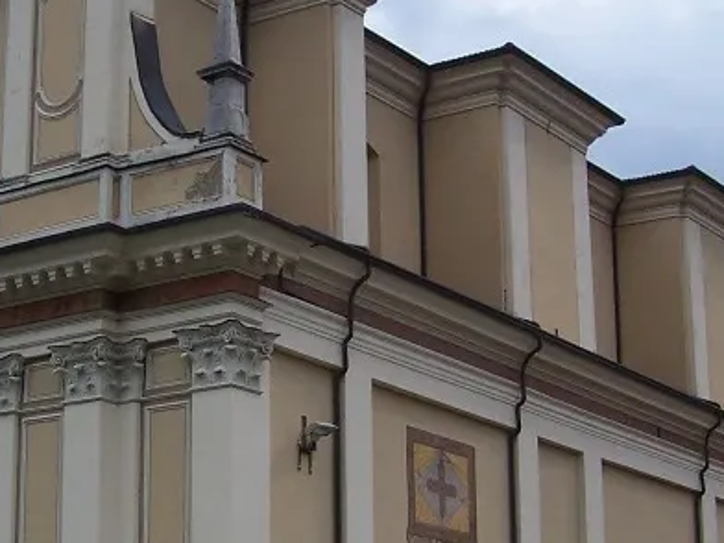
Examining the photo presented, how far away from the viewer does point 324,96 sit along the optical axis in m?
27.8

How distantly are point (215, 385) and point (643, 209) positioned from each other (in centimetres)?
1599

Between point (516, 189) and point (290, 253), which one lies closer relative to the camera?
point (290, 253)

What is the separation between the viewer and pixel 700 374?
36.8 meters

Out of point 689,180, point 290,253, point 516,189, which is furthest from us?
point 689,180

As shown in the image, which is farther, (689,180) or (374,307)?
(689,180)

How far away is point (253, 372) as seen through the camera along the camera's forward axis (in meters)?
24.1

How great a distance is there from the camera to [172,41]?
91.2 feet

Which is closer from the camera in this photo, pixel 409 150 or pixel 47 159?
pixel 47 159

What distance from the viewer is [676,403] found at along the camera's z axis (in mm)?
35071

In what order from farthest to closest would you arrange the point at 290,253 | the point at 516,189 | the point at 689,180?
the point at 689,180
the point at 516,189
the point at 290,253

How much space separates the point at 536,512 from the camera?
29.9 m

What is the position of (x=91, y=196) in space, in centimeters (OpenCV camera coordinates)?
(-358, -99, 2541)

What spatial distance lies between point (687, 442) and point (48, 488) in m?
15.0

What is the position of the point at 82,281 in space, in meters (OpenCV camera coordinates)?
(-3.64, 0.13, 24.91)

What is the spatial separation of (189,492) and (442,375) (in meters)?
5.58

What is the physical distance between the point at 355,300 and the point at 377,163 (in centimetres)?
505

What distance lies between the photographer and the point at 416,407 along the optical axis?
2762cm

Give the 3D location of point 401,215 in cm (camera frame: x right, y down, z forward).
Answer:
(64, -91, 3131)

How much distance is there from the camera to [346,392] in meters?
25.9

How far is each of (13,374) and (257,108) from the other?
18.9ft

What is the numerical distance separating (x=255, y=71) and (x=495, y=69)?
4746 millimetres

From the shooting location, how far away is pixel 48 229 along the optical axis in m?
25.8
